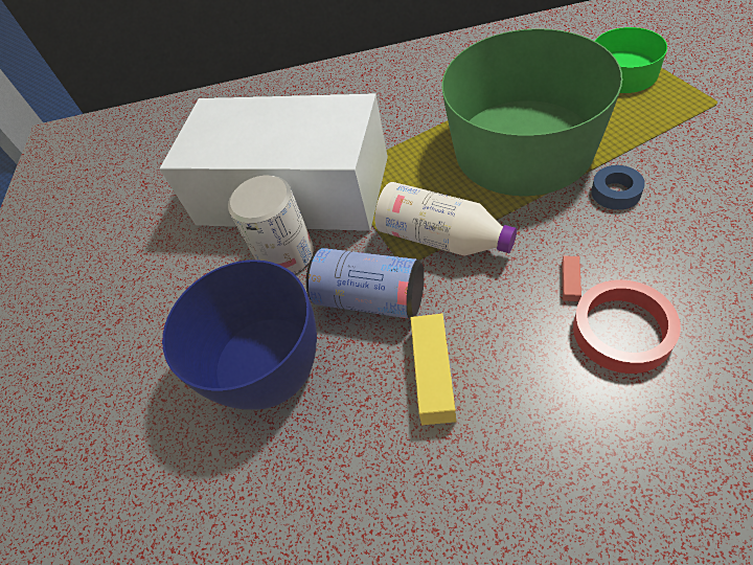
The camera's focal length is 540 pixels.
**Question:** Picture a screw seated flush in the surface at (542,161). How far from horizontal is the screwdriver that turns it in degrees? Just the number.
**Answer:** 7

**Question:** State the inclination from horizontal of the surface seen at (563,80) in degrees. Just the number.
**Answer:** 83

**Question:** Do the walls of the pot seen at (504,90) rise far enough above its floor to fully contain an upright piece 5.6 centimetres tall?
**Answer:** yes

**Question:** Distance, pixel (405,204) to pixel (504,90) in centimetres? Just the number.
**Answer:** 27.9

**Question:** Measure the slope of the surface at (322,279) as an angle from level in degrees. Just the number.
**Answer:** 39

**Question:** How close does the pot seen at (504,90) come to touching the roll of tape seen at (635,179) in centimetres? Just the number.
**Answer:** 1.6

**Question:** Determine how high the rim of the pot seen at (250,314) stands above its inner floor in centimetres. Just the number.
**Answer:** 8.9

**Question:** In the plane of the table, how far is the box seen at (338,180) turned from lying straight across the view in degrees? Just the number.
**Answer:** 10

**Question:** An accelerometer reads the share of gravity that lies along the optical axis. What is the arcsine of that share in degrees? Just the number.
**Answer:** 53

